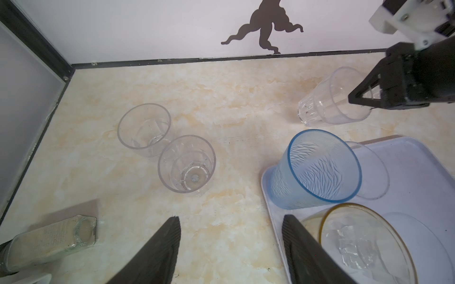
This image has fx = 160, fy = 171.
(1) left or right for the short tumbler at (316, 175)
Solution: Right.
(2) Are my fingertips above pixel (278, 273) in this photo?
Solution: Yes.
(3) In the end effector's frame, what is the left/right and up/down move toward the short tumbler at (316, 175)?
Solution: 139 mm to the right and 79 mm down.
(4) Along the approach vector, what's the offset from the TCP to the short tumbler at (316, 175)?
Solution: 135 mm.
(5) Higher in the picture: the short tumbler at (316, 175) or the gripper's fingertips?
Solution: The short tumbler at (316, 175).
